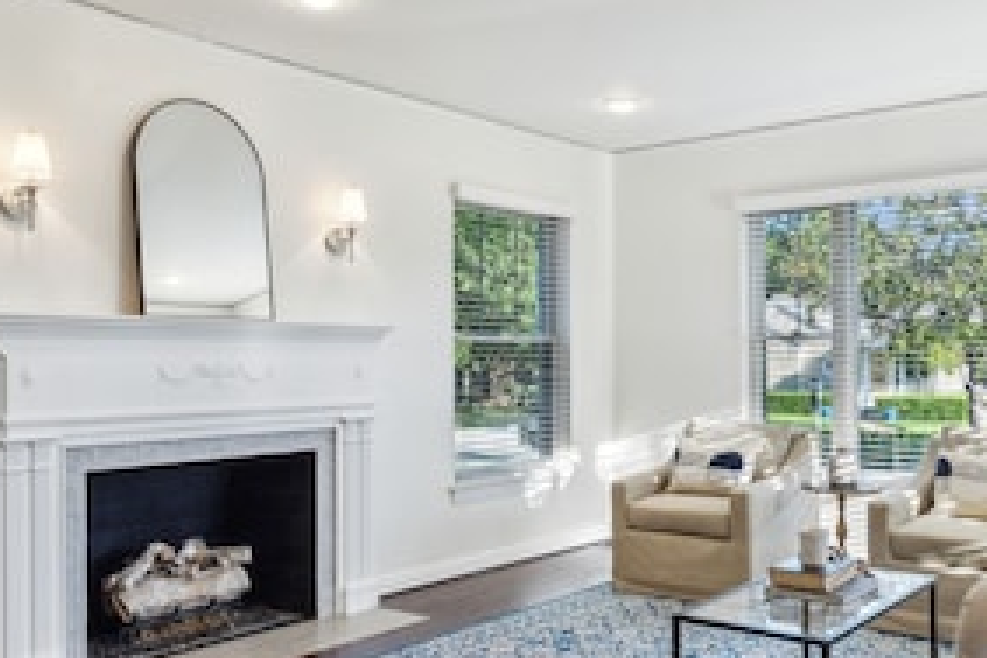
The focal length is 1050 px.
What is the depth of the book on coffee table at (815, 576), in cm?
323.4
